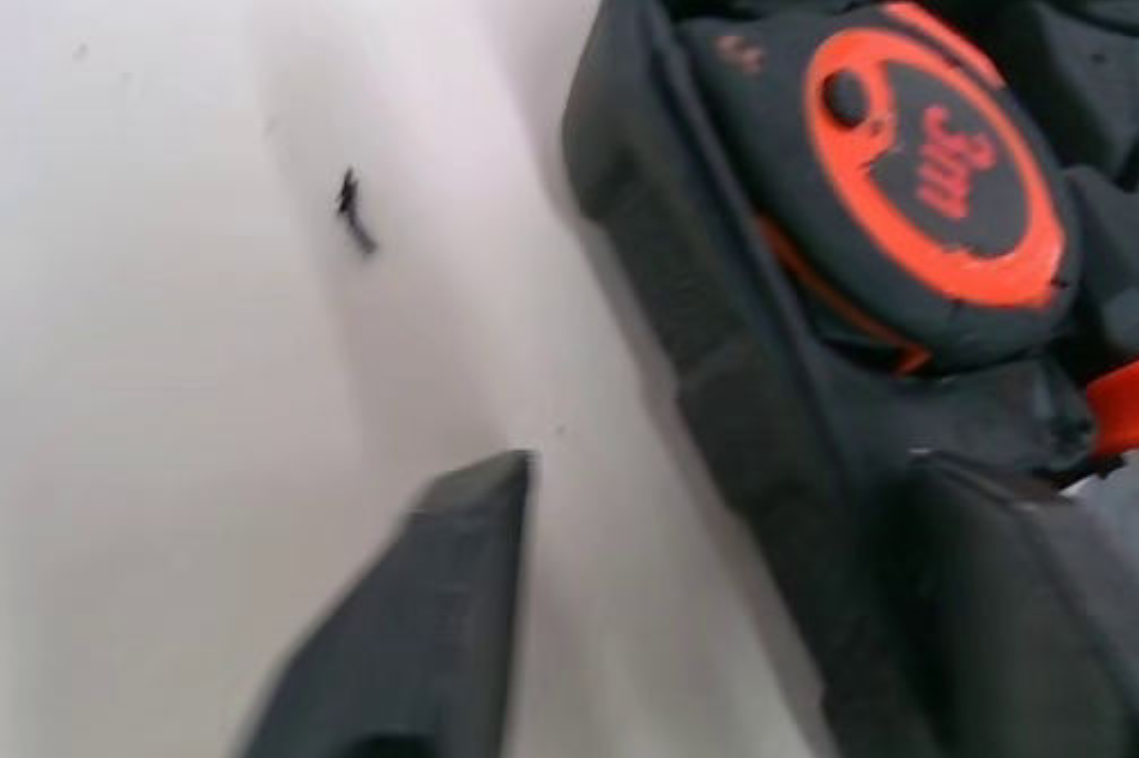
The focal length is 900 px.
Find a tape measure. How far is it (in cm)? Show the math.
Location: (895, 168)
Edges: (827, 19), (985, 362)
Size in the image = √((985 - 827)² + (362 - 19)²) = 378 px
Actual size ≈ 5.2 cm
Distance = focal length × actual size / size in the image = 900 × 5.2 / 378 = 12.4 cm
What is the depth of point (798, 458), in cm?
10.6
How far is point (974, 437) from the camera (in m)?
0.116
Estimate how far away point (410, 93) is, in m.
0.126
